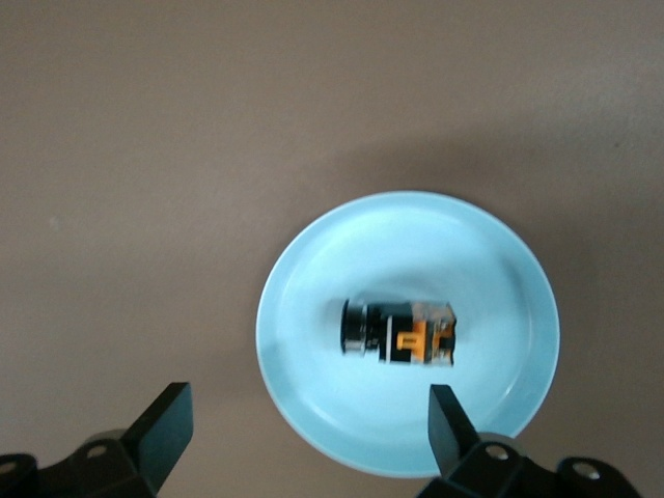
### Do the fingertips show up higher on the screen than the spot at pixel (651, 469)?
Yes

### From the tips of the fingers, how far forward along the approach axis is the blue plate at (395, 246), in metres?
About 0.093 m

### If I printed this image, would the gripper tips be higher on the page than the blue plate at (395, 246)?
No

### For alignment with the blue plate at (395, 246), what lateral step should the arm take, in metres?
0.048 m to the right

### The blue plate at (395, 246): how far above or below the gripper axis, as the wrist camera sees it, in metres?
0.059 m up

